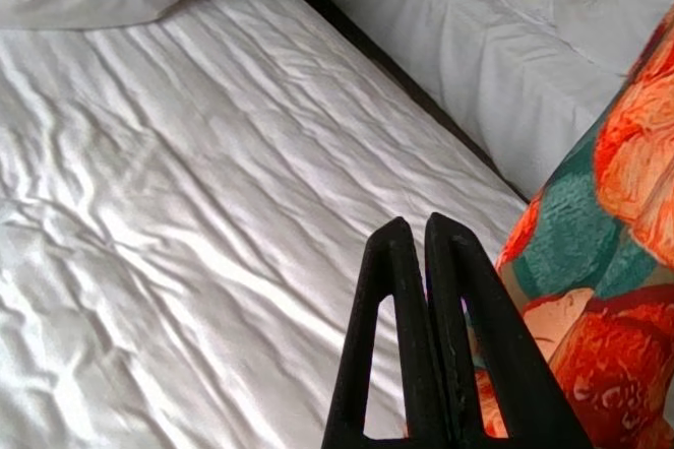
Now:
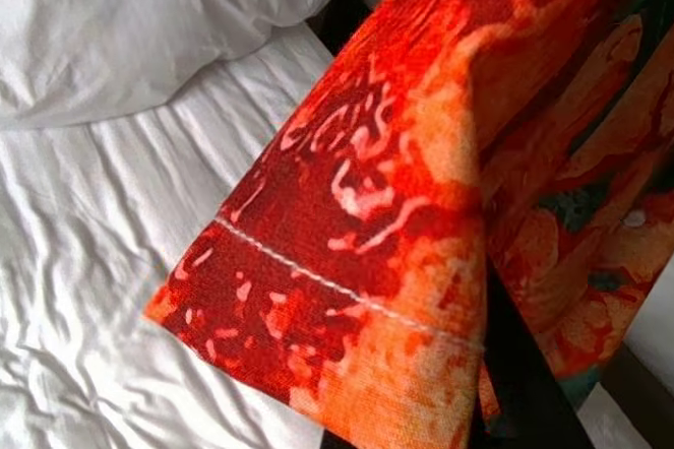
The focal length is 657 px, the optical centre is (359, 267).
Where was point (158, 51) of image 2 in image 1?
out of view
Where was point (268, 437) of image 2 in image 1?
[286, 276]
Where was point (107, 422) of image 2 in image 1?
[125, 260]
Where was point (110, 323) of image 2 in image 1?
[121, 180]
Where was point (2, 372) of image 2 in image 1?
[16, 214]
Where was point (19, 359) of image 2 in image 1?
[32, 205]
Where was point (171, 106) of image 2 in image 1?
[161, 24]
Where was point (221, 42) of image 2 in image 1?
out of view
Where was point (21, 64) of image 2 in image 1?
out of view
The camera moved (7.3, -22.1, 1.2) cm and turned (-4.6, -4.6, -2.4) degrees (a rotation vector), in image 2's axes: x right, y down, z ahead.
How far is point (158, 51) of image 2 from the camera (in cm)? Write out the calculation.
Same point in image 1: out of view, so can't triangulate
Estimated depth ≈ 89.5 cm
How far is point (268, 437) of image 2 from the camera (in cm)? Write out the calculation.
Same point in image 1: (286, 276)
Lens distortion: small
Without the rotation = (286, 276) rotated by (4.6, 4.6, 2.4) degrees = (340, 221)
Disparity in y = 221 − 437 = -216 px
Pixels from centre = 221 − 267 = -46 px
Depth = (focal length × move down − pixels from centre × move ahead) / disparity = (657 × (-22.1) − (-46) × 1.2) / (-216) = (-14519.7 − (-55.2)) / (-216) = -14464.5 / (-216) = 67.0 cm
